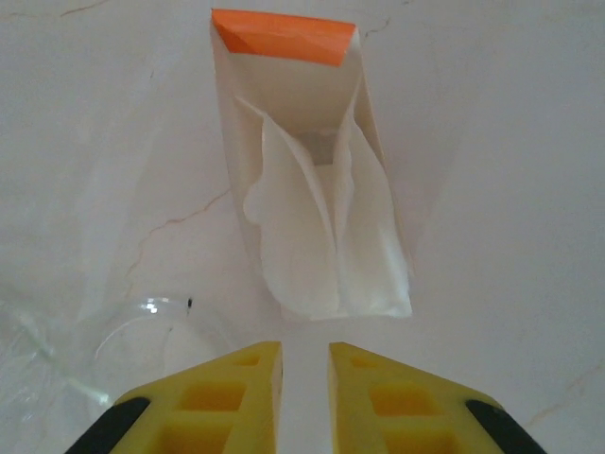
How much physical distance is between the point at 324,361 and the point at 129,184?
176 mm

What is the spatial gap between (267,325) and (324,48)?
0.567ft

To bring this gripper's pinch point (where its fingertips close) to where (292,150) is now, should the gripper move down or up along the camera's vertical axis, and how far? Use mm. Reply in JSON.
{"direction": "up", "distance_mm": 62}

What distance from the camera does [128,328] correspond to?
0.794 feet

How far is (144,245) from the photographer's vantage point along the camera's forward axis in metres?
0.247

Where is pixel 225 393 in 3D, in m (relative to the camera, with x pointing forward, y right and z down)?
(0.071, -0.015, 0.032)

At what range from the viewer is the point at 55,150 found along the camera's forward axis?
0.254 meters

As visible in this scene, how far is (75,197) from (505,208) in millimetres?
293

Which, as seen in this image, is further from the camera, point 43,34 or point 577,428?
point 43,34

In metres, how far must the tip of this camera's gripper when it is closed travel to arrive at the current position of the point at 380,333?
0.161

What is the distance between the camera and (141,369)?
0.785 feet

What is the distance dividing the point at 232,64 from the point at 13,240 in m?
0.210

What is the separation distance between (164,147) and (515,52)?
257 mm

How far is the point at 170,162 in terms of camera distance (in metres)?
0.253

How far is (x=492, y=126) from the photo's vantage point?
0.257 m

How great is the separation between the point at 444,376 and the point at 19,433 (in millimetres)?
275

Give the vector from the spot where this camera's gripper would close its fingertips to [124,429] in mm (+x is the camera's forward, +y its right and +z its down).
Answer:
(-39, -28, -3)

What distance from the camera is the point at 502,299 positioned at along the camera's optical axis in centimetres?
24.5

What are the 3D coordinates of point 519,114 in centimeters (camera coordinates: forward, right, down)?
(25.8, 15.3, -7.9)

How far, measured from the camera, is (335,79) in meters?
0.144

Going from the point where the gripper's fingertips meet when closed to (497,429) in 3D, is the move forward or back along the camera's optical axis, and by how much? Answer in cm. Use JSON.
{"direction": "back", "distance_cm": 3.8}

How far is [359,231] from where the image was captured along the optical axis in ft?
0.492

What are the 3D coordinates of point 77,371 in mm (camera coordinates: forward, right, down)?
(239, -145, 94)
